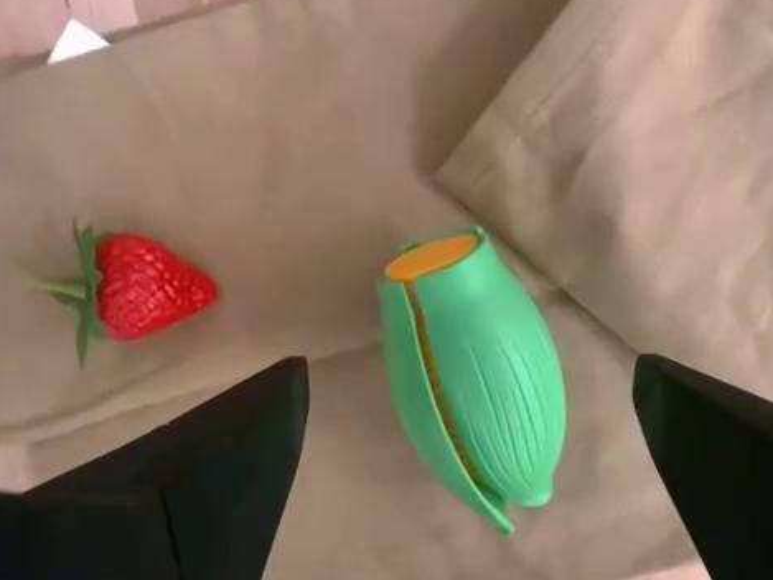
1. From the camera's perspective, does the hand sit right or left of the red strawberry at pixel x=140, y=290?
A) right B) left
A
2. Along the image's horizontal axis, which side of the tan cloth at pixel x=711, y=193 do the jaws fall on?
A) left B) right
A
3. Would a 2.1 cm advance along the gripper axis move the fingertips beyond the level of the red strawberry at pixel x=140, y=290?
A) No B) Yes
A
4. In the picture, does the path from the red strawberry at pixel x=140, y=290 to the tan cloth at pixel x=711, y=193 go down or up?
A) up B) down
A
